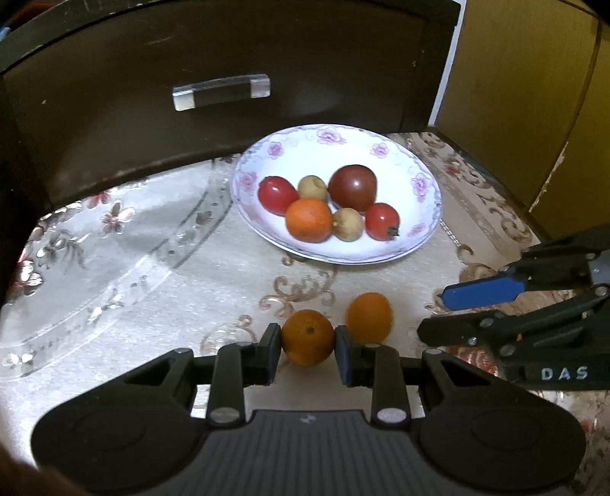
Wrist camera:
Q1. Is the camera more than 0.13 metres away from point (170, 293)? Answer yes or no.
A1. Yes.

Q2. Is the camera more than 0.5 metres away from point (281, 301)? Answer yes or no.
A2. No.

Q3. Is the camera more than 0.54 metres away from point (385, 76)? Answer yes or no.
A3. No.

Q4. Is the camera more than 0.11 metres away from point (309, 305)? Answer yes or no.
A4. Yes.

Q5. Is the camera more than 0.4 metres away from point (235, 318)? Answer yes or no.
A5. No.

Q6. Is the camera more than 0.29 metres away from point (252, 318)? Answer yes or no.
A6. No.

